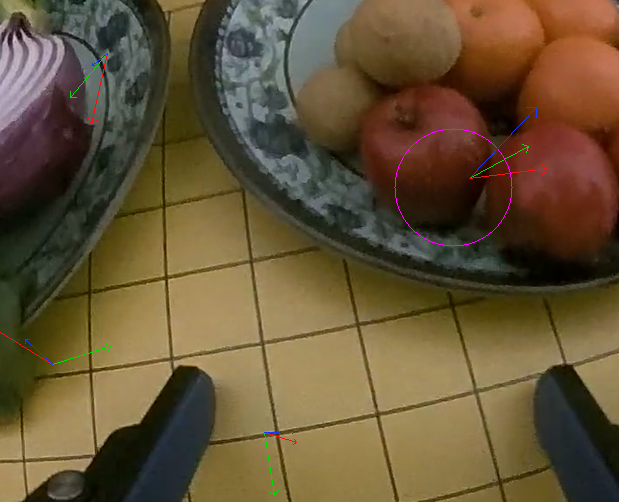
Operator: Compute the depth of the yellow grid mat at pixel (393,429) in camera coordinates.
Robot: 4.7 inches
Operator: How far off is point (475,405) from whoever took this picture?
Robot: 4.7 inches
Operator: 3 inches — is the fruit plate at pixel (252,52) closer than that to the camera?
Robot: no
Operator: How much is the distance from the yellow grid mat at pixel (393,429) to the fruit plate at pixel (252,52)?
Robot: 4.7 inches
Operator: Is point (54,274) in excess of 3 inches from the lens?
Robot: yes
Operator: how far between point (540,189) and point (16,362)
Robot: 4.9 inches
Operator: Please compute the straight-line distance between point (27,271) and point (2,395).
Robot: 1.3 inches
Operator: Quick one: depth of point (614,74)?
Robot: 4.3 inches
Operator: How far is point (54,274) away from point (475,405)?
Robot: 4.2 inches
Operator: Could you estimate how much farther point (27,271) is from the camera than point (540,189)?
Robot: 1.1 inches
